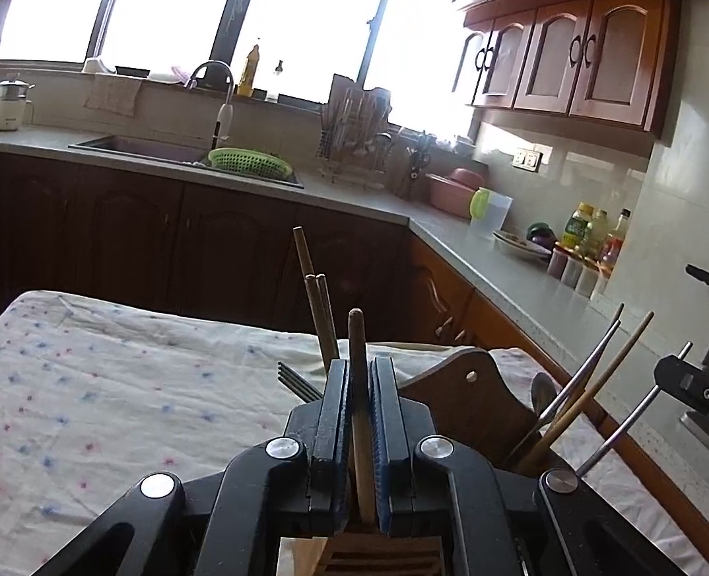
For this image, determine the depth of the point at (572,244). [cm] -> approx. 117.5 centimeters
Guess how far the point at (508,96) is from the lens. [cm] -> approx. 125.0 centimeters
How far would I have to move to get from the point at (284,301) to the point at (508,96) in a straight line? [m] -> approx. 1.052 meters
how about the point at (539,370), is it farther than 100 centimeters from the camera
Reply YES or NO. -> NO
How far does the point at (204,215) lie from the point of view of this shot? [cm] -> approx. 114.7 centimeters
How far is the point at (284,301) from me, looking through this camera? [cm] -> approx. 132.2 centimeters
